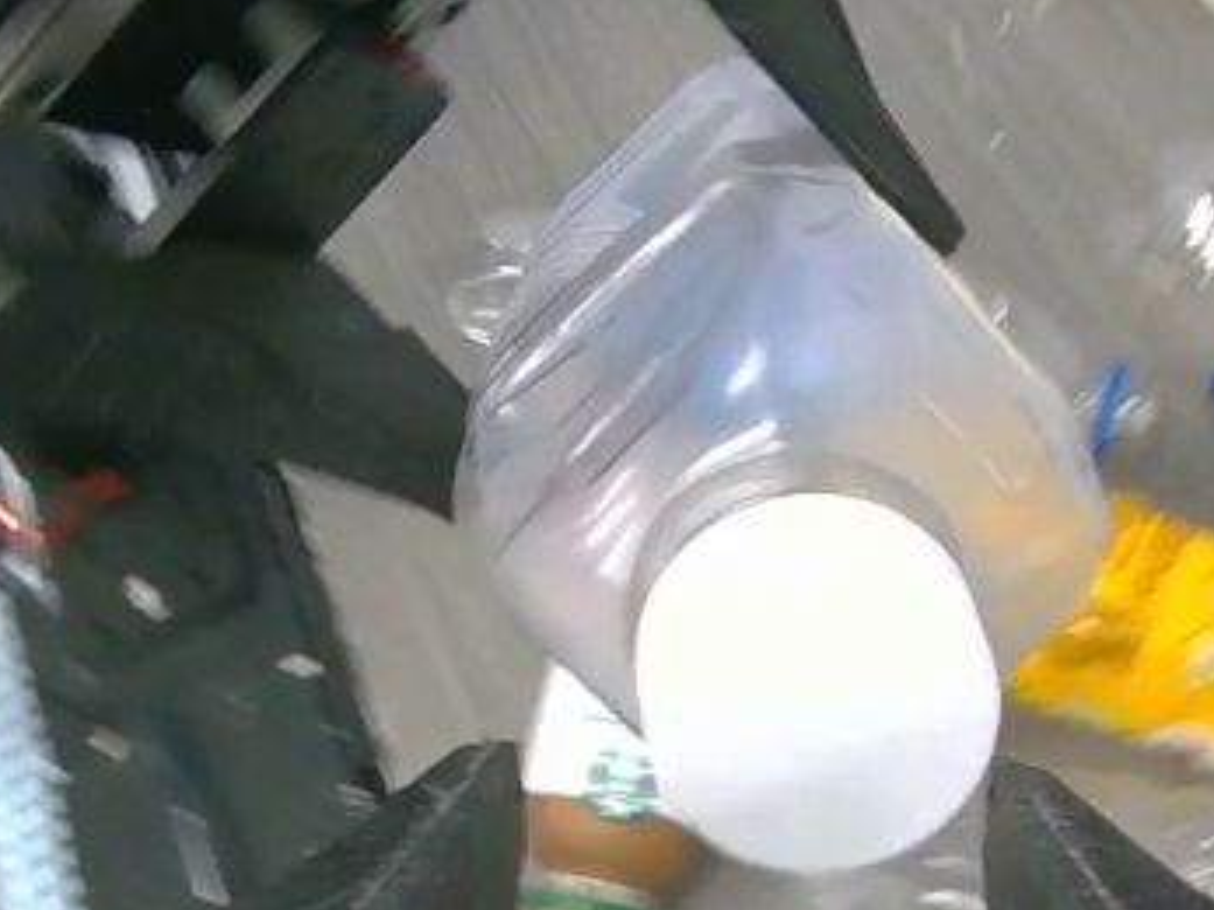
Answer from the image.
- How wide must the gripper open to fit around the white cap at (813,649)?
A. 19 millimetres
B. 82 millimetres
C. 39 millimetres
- C.
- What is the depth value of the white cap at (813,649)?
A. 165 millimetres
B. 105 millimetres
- A.
